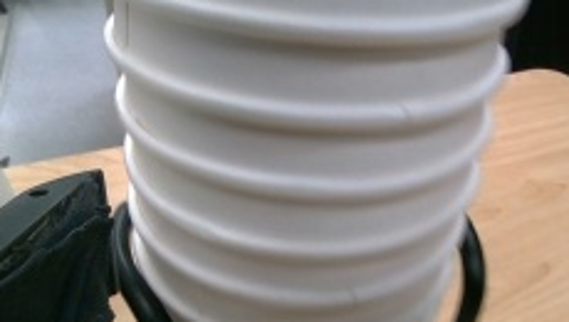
camera to pixel (85, 286) distance pls
(Unit: inches)
About 3.3 inches.
camera to pixel (379, 305) distance pls
(Unit: inches)
About 4.6 inches.
camera to pixel (483, 231) distance pls
(Unit: inches)
About 13.7 inches.
